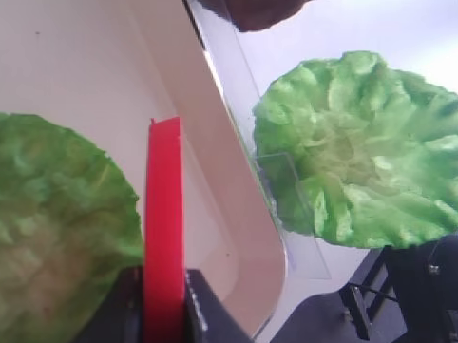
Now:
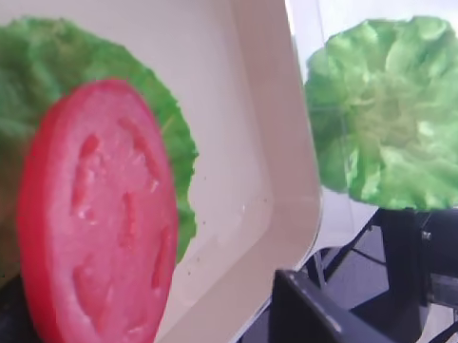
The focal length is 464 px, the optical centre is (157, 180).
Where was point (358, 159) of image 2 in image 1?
[325, 200]
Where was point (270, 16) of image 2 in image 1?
[193, 73]
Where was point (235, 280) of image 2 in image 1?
hidden
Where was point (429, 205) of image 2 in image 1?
[406, 241]
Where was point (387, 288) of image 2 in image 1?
[405, 330]
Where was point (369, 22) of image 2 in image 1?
[303, 63]
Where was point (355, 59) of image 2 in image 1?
[299, 101]
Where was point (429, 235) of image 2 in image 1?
[436, 268]
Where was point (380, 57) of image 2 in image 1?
[322, 96]
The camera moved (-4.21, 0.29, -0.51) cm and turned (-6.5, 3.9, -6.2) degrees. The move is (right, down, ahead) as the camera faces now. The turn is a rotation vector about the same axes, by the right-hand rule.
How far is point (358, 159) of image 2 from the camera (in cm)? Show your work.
Same point in image 1: (325, 200)
Lens distortion: small
Corrected for the turn = (325, 200) rotated by (6.5, -3.9, 6.2) degrees = (290, 163)
Disparity in x = 290 - 358 = -68 px
Pixels from centre = 290 - 157 = 133 px
Depth = (focal length * move right - pixels from centre * move ahead) / disparity = (464 * (-4.21) - 133 * (-0.51)) / (-68) = (-1953.44 - (-67.83)) / (-68) = -1885.61 / (-68) = 27.7 cm
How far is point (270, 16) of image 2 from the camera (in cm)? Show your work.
Same point in image 1: (193, 73)
Lens distortion: small
Corrected for the turn = (193, 73) rotated by (6.5, -3.9, 6.2) degrees = (177, 19)
Disparity in x = 177 - 270 = -93 px
Pixels from centre = 177 - 157 = 20 px
Depth = (focal length * move right - pixels from centre * move ahead) / disparity = (464 * (-4.21) - 20 * (-0.51)) / (-93) = (-1953.44 - (-10.2)) / (-93) = -1943.24 / (-93) = 20.9 cm
